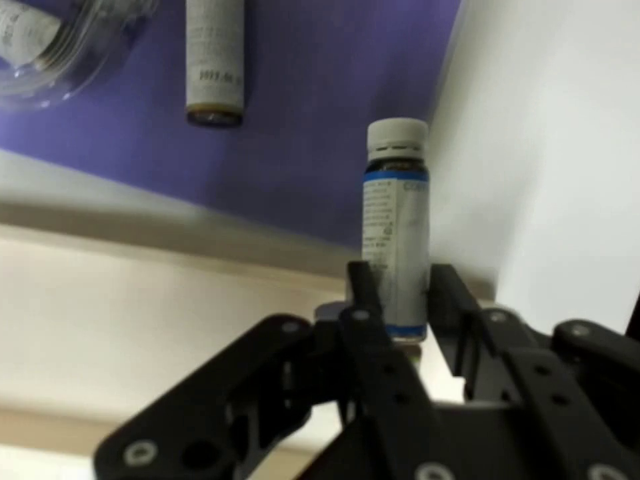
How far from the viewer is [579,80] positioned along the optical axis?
0.223 metres

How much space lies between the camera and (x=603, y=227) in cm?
22.6

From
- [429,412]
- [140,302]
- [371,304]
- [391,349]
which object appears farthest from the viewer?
[140,302]

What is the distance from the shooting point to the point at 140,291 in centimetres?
22.1

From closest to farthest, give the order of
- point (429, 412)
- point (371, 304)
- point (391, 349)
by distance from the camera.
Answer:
point (429, 412)
point (391, 349)
point (371, 304)

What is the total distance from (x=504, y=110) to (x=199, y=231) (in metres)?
0.150

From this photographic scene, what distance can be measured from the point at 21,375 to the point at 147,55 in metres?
0.157

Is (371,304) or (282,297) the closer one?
(371,304)

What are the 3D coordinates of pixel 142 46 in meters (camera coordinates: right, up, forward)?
(-0.080, 0.088, 0.221)

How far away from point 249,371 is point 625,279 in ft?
0.658

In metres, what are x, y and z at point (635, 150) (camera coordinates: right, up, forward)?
(0.144, 0.041, 0.225)

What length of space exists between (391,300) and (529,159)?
0.357 feet

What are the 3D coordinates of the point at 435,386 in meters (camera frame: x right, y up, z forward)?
(0.052, -0.065, 0.219)

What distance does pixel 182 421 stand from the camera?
3.47 inches

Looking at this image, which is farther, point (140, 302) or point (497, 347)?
point (140, 302)

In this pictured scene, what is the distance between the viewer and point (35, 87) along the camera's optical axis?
6.50 inches

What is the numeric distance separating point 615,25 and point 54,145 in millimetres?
260

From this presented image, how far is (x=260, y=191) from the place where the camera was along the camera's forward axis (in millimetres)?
224

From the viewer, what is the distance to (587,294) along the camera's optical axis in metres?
0.227

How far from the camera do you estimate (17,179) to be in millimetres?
223

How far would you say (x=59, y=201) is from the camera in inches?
8.82

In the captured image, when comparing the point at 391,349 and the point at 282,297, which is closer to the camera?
the point at 391,349

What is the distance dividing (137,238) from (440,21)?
169 millimetres
